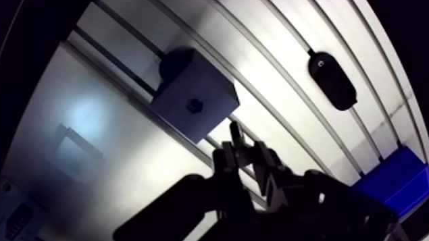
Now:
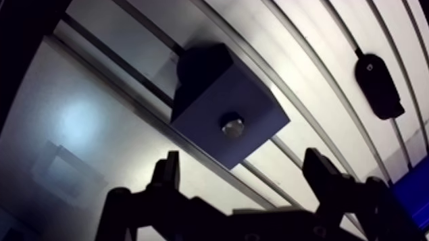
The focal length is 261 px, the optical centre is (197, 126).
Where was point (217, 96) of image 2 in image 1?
[181, 85]
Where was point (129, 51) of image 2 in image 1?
[123, 54]
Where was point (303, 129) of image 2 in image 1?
[265, 118]
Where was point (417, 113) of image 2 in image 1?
[380, 106]
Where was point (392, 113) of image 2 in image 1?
[348, 103]
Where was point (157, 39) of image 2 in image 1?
[144, 45]
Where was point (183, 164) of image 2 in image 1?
[165, 144]
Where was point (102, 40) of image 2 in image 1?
[103, 45]
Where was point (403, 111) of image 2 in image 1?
[356, 101]
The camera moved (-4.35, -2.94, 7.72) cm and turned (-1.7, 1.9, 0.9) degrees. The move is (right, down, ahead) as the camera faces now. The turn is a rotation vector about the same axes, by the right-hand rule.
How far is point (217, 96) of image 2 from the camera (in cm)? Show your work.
Match in image 1: (181, 85)
Lens distortion: small
Corrected for the turn = (181, 85) rotated by (1.7, -1.9, -0.9) degrees = (171, 77)
Parallax in x = 171 - 217 = -46 px
Pixels from centre = 171 - 197 = -26 px
Depth = (focal length · move right - pixels from centre · move ahead) / parallax = (261 · (-4.35) - (-26) · 7.72) / (-46) = (-1135.35 - (-200.72)) / (-46) = -934.63 / (-46) = 20.3 cm
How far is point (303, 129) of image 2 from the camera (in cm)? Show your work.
Match in image 1: (265, 118)
Lens distortion: too large to triangulate
Depth by eye ≈ 30.4 cm
